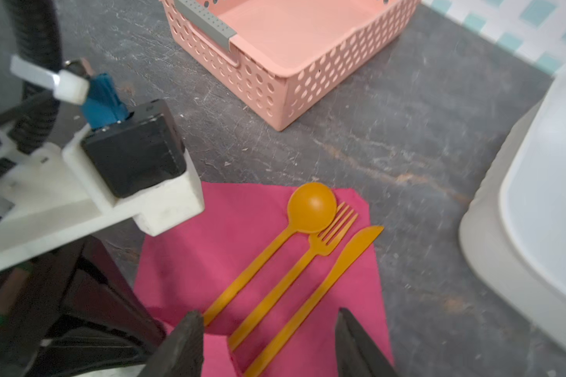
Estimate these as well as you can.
The forward offset of the salmon perforated basket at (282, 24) from the gripper's fingertips along the gripper's axis is 0.36 metres.
The lateral correction needed for the salmon perforated basket is to the right.
